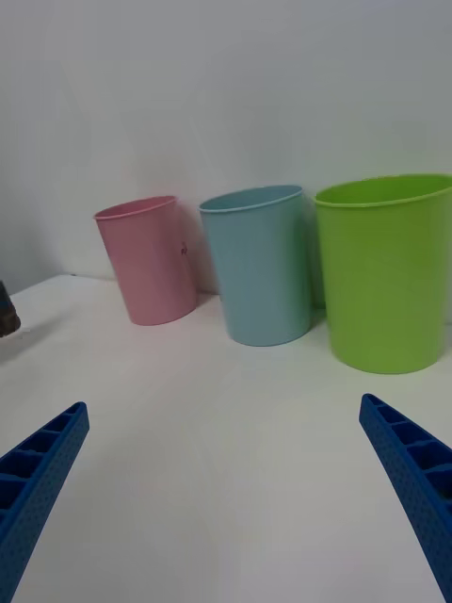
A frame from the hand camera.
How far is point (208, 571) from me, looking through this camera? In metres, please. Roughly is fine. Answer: 0.31
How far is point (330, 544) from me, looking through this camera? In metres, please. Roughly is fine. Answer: 0.31
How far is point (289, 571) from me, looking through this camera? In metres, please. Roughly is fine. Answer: 0.30
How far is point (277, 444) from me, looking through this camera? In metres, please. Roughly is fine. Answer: 0.41
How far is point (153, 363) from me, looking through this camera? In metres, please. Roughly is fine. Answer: 0.61
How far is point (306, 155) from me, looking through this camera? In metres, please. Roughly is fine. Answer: 0.54
